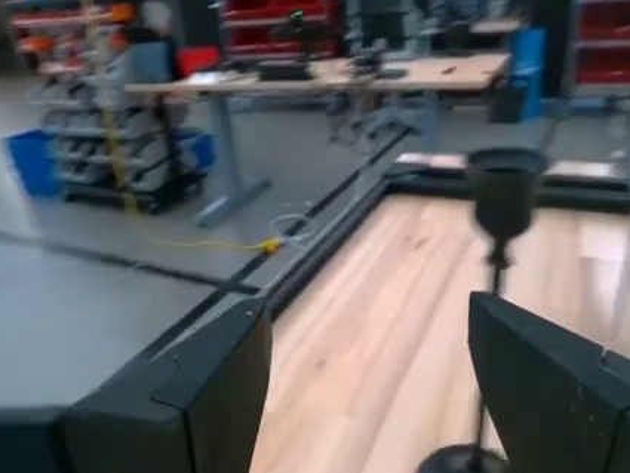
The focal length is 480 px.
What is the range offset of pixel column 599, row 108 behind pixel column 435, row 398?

3.46 m

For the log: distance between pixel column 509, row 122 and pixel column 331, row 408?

1.81 m

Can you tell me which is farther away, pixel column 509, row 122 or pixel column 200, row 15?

pixel column 200, row 15

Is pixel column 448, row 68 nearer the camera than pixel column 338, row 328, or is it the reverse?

pixel column 338, row 328

